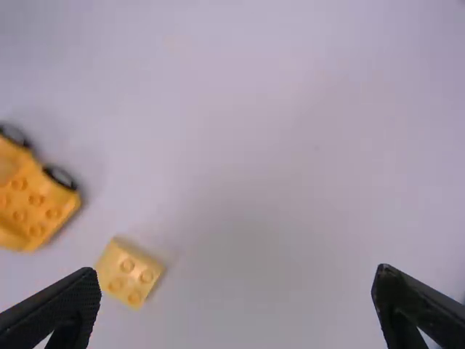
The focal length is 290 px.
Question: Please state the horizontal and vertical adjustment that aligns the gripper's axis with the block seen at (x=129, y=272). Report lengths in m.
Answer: Aligning the claw with the block seen at (x=129, y=272) in the gripper's own frame takes 0.075 meters to the left and 0.077 meters down.

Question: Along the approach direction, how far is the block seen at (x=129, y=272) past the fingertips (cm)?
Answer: In the gripper's forward direction, the gap from the tips to the block seen at (x=129, y=272) measures 8.3 centimeters.

